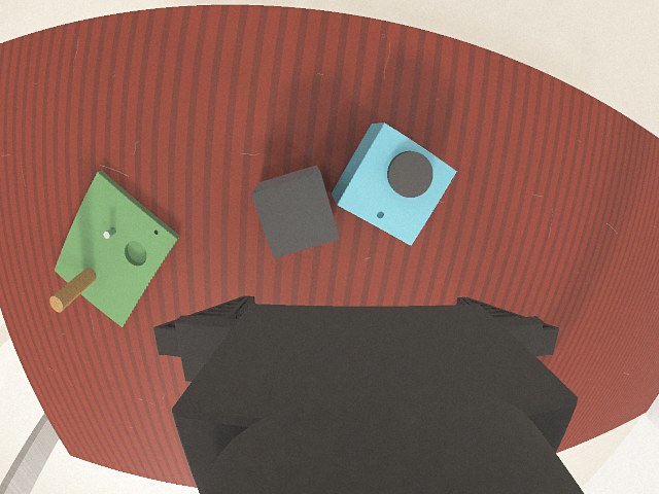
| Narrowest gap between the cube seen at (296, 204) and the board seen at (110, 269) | 9.5 centimetres |
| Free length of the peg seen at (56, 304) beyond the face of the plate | 7.0 centimetres |
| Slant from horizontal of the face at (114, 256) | 0 deg |
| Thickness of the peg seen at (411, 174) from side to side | 3.8 centimetres |
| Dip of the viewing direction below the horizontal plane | 69 deg |
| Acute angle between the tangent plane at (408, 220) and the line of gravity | 90 deg |
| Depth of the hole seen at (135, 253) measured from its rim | 0.8 centimetres |
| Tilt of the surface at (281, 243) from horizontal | 0 deg |
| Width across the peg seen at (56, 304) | 1.8 centimetres |
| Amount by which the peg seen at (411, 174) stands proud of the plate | 0.6 centimetres |
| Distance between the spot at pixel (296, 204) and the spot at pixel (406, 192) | 8.9 centimetres |
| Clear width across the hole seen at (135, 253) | 2.7 centimetres |
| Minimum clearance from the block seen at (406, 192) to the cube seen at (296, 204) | 0.5 centimetres |
